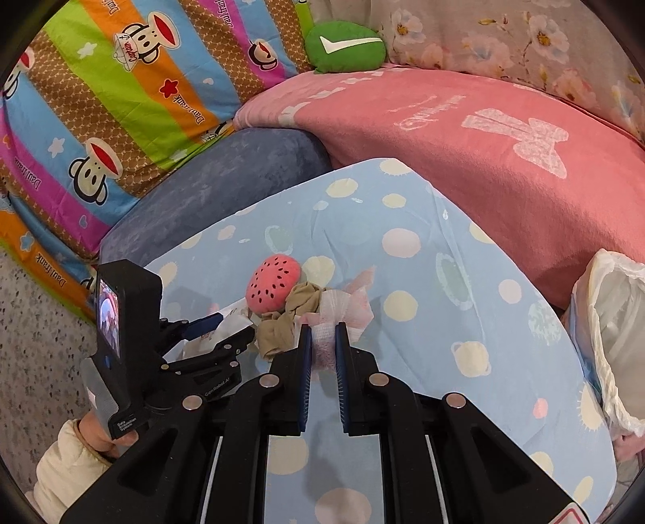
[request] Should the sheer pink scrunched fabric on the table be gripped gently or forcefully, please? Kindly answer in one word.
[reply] Gently
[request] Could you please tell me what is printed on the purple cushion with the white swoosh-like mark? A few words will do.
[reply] The cushion is green, not purple.
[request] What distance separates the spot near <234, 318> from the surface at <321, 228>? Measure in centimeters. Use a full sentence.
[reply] As the crow flies, the spot near <234, 318> to the surface at <321, 228> is 16.3 cm.
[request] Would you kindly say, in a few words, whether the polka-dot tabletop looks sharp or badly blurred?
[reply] It looks reasonably sharp.
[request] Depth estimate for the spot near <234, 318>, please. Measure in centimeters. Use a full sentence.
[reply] From the lens, the spot near <234, 318> is about 26.4 cm away.
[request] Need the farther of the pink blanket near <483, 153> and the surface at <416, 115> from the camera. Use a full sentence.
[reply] As for the pink blanket near <483, 153> and the surface at <416, 115>, the farther away is the surface at <416, 115>.
